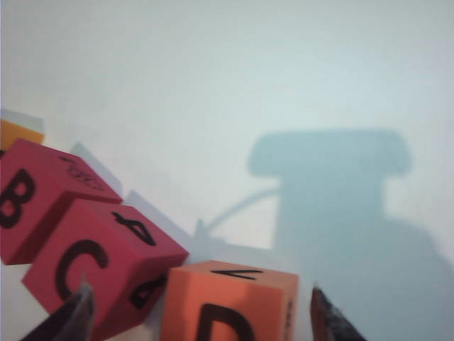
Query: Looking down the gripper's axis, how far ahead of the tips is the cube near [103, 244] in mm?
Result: 49mm
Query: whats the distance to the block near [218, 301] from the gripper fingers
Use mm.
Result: 39mm
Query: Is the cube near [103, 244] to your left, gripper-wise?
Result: Yes
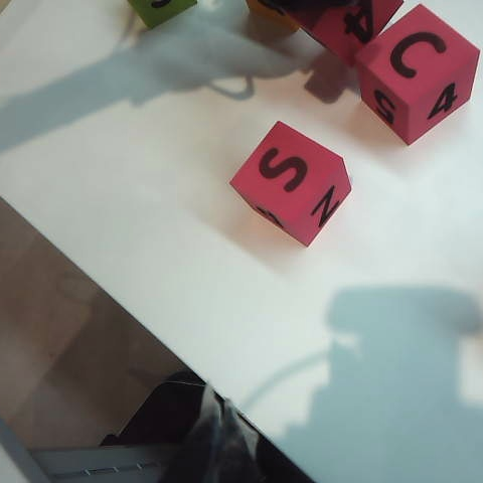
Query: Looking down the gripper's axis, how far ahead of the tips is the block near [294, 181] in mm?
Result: 187mm
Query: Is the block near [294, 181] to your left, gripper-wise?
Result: No
